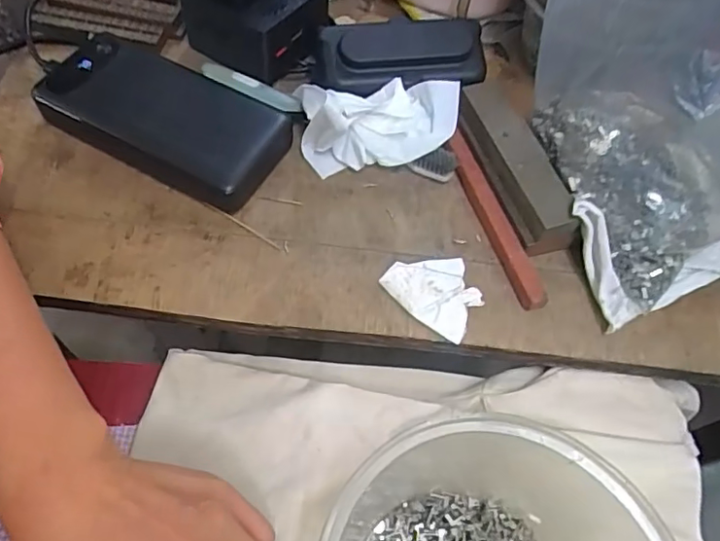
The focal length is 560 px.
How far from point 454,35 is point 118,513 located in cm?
32.2

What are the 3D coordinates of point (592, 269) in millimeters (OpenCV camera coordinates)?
(126, -1, 318)

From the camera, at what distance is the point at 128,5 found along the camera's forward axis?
0.401 meters

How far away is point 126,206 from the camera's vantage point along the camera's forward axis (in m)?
0.331

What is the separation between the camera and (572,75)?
0.338 metres

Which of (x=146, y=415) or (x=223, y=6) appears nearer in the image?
(x=146, y=415)

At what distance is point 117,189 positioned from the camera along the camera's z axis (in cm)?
33.9

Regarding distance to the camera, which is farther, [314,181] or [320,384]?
[314,181]

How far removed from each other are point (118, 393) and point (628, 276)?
28.8cm

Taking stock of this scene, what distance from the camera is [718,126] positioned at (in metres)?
0.261

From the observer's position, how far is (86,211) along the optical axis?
326mm

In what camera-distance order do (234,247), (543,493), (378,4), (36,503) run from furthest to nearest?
(378,4) > (234,247) > (543,493) > (36,503)

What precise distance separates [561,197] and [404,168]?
93 mm

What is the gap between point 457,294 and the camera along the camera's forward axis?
0.313 m

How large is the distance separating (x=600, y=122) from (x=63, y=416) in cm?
33.9

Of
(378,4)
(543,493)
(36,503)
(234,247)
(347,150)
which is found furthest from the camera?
(378,4)

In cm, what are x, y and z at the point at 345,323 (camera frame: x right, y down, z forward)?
(-0.8, 2.9, 30.5)

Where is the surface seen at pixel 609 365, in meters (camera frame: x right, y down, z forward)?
(0.133, 0.051, 0.314)

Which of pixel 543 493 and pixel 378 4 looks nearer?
pixel 543 493

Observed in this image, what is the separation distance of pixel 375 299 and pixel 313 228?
0.190 ft

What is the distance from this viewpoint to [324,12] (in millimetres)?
384

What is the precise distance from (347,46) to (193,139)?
11.0 cm

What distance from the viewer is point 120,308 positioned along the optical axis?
0.303 meters
